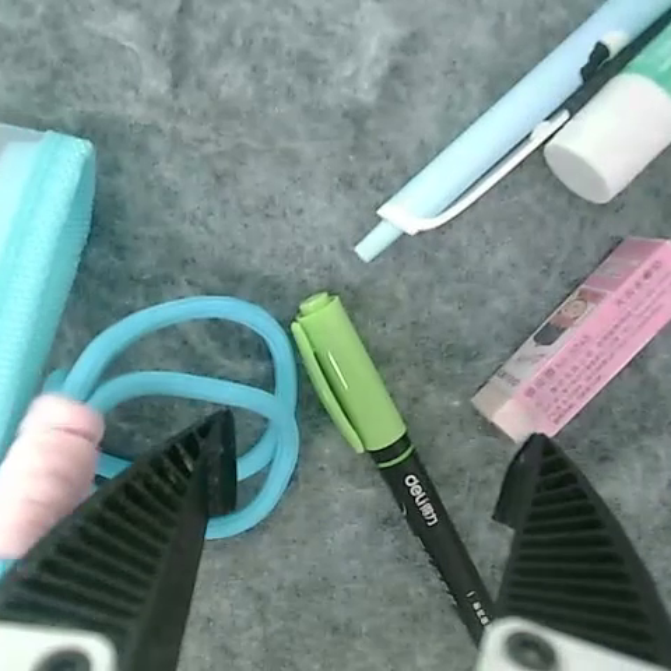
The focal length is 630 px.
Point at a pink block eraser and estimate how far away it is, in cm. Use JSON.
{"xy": [589, 337], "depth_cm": 14.8}
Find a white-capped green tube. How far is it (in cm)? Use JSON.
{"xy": [638, 97], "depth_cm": 13.6}
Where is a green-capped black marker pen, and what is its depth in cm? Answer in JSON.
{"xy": [364, 407], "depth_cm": 15.2}
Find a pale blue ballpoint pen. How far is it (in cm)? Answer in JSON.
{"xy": [498, 153], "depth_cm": 14.6}
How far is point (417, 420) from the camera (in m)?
0.164
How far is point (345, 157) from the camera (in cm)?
15.0
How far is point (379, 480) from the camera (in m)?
0.166
